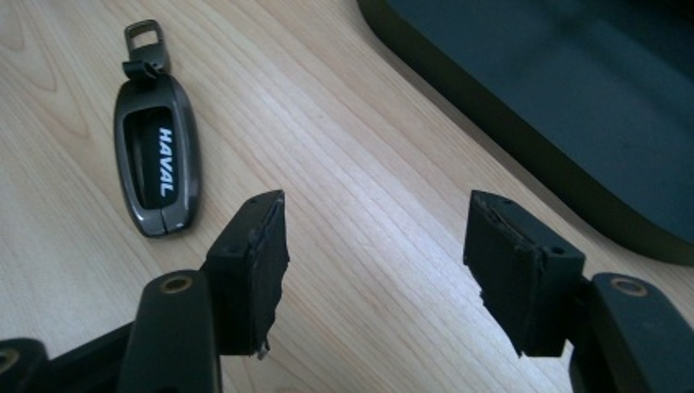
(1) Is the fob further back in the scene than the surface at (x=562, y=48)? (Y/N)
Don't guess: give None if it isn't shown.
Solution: N
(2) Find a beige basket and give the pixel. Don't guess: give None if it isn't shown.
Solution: None
